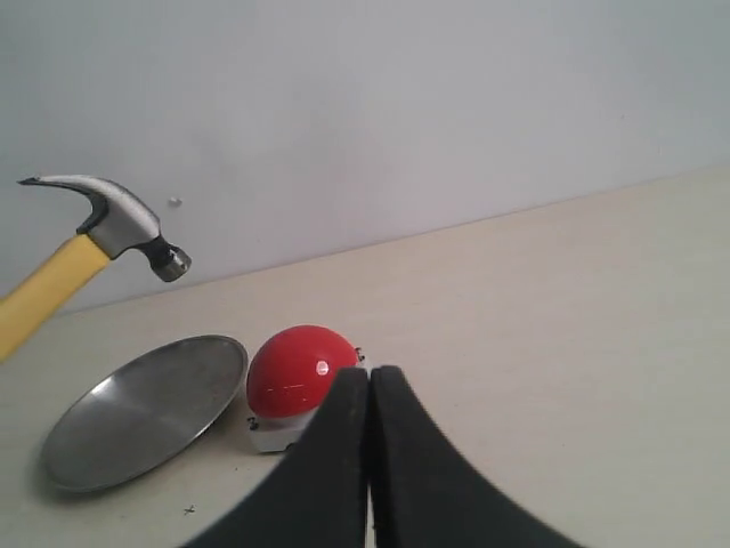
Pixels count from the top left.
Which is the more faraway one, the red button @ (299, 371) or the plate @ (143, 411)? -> From the camera's viewpoint, the farther of the red button @ (299, 371) and the plate @ (143, 411) is the plate.
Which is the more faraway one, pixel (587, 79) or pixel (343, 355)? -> From the camera's viewpoint, the farther of pixel (587, 79) and pixel (343, 355) is pixel (587, 79).
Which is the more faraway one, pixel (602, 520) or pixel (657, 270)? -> From the camera's viewpoint, the farther of pixel (602, 520) and pixel (657, 270) is pixel (657, 270).
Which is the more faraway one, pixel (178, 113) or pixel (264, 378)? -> From the camera's viewpoint, the farther of pixel (178, 113) and pixel (264, 378) is pixel (178, 113).
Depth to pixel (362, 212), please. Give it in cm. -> Along the camera's viewing axis, pixel (362, 212) is 71.2 centimetres out.
